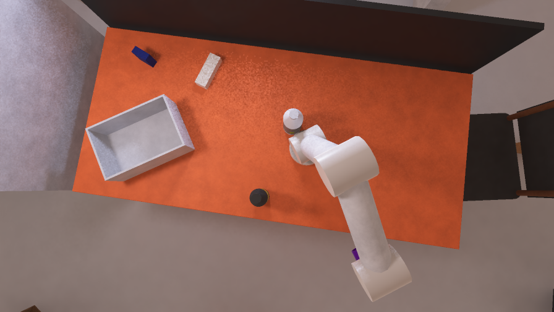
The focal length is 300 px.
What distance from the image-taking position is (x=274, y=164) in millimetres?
1148

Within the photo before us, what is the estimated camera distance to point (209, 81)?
3.845 ft

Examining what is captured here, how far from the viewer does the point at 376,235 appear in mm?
693

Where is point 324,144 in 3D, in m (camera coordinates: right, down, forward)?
(0.125, -0.030, 0.787)

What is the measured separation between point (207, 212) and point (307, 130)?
3.925 ft

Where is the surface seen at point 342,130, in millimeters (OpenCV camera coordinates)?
(251, -96, 1156)

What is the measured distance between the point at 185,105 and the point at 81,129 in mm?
494

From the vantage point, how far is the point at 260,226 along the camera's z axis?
1960 millimetres

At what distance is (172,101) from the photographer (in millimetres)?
1149

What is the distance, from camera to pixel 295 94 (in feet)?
3.857

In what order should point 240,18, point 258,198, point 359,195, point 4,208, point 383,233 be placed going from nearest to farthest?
point 359,195 < point 383,233 < point 258,198 < point 240,18 < point 4,208

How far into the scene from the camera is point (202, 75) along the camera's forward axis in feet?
3.794

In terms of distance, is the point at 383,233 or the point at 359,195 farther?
the point at 383,233

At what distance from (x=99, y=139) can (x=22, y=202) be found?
4.716 feet

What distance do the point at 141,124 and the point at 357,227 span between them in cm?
90.8

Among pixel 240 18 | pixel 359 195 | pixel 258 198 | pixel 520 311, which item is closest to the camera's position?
pixel 359 195

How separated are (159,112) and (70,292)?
5.139 feet

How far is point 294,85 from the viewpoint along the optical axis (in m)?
1.180

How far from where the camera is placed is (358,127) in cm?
115.6

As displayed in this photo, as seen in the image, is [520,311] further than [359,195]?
Yes

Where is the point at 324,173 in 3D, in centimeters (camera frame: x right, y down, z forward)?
(10.2, 3.7, 63.8)

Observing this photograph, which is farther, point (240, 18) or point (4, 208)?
point (4, 208)

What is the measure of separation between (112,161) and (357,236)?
92.0cm
